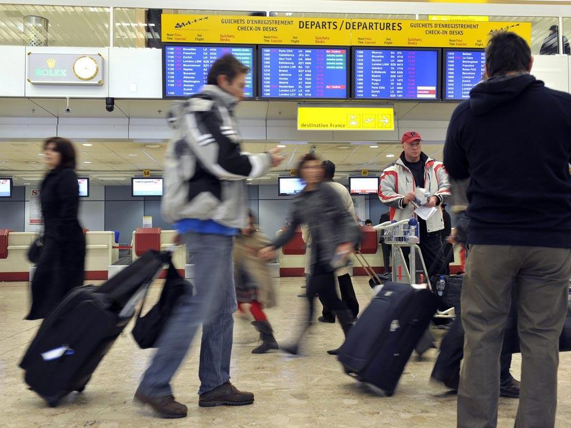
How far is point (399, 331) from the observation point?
8.91 feet

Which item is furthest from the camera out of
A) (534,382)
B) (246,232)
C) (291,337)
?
(291,337)

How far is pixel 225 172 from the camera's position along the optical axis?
7.45 feet

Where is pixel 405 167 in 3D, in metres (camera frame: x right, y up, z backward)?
(1.01, 0.39, -4.57)

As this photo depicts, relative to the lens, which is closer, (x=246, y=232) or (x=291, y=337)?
(x=246, y=232)

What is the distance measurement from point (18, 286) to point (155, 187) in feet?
14.3

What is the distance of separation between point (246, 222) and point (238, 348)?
183cm

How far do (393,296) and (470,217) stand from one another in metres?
1.00

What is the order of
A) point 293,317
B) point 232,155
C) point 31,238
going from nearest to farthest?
point 232,155 < point 293,317 < point 31,238

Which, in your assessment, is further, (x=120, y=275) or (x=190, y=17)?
(x=190, y=17)

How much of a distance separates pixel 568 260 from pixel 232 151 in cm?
133

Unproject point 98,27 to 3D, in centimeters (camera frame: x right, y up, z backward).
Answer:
(-255, 255, -746)

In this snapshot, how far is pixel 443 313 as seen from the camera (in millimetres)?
4553

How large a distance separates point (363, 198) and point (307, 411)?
1746 centimetres

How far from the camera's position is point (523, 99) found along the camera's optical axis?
183 cm

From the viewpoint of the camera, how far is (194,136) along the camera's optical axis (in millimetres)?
2296

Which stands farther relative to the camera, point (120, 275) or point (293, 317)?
point (293, 317)

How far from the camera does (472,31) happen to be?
24.3 feet

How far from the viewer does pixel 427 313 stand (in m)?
2.78

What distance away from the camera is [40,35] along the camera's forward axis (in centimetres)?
747

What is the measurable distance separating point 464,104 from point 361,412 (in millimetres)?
1416

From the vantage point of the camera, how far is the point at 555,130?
1.80 metres

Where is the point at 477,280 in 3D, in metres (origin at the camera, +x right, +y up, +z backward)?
(0.67, -0.23, -1.88)
